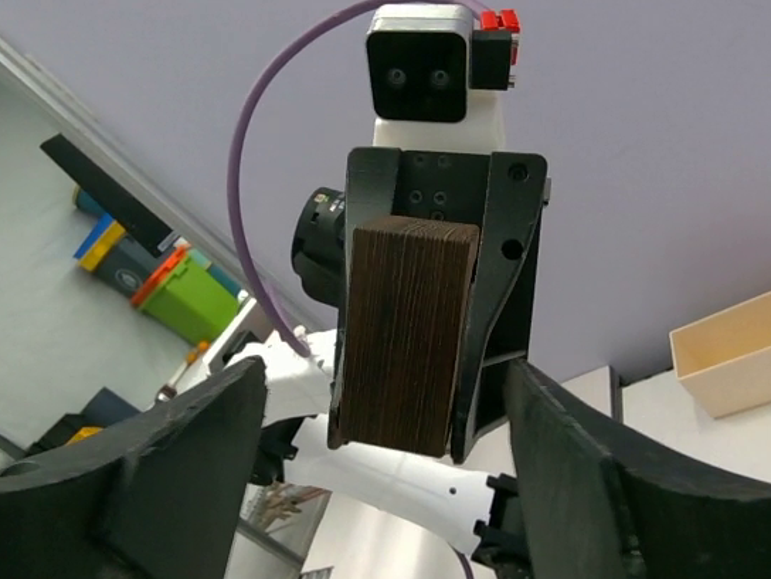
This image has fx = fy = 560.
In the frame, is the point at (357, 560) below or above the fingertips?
below

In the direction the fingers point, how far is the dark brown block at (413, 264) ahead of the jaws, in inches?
about 0.5 inches

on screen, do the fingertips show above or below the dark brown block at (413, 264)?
below

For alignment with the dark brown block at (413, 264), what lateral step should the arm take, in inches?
right: 0.3 inches

